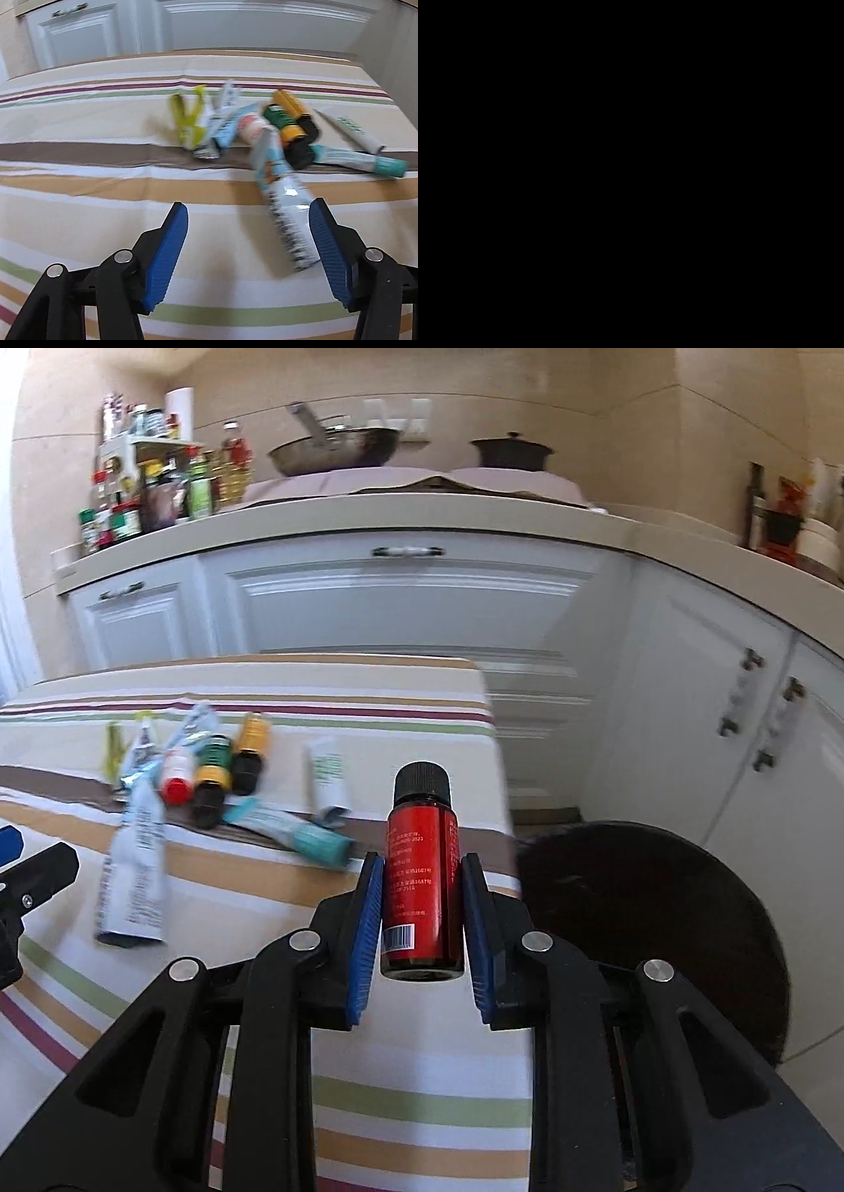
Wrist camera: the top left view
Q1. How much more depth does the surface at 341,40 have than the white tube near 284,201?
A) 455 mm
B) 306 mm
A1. A) 455 mm

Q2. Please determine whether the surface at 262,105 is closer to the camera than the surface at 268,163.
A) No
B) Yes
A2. A) No

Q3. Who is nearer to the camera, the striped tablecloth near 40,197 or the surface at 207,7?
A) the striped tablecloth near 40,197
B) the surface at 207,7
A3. A) the striped tablecloth near 40,197

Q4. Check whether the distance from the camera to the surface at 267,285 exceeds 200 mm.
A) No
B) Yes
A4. A) No

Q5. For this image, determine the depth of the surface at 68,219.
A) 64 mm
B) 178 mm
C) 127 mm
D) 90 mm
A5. B) 178 mm

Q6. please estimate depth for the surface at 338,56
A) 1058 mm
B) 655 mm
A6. B) 655 mm

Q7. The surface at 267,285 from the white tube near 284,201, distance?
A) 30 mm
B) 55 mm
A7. B) 55 mm

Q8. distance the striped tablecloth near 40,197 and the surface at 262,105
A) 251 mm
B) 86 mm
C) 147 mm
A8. A) 251 mm

